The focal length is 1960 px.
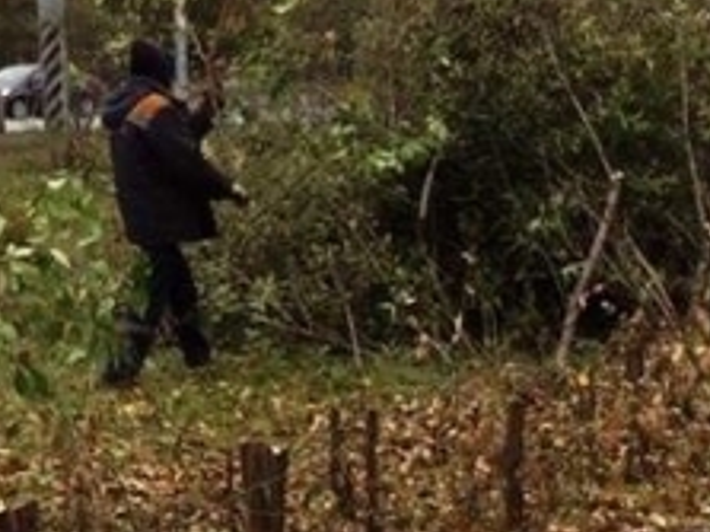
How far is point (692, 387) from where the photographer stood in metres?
7.58

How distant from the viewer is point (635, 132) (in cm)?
988

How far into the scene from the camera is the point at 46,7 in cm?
2094

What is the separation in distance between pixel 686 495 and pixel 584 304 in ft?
7.90

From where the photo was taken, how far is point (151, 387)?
350 inches

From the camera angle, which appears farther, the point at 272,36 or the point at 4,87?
the point at 4,87

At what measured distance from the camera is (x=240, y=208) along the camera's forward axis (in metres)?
10.0

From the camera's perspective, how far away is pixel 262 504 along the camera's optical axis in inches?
214

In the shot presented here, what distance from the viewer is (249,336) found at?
10031 mm

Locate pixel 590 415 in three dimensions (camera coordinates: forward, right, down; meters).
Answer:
(7.07, 0.83, 0.53)

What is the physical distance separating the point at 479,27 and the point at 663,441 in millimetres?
3470

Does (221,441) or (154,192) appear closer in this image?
(221,441)

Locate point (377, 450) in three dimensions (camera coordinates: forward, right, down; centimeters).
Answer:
(608, 7, 57)

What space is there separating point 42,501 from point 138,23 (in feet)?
18.4

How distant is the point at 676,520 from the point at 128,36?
5.28 meters

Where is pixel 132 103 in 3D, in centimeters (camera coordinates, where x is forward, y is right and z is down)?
(907, -103, -75)

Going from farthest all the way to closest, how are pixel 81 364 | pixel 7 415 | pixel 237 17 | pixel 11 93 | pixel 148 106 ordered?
pixel 11 93
pixel 237 17
pixel 148 106
pixel 7 415
pixel 81 364

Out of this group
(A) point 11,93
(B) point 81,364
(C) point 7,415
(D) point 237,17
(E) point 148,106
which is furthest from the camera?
(A) point 11,93

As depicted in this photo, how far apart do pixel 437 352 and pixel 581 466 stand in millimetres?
2209

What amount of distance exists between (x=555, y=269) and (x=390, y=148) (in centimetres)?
102

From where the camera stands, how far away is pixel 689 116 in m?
9.83

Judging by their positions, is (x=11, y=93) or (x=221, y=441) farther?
(x=11, y=93)

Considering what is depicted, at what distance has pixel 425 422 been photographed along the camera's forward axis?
23.1ft
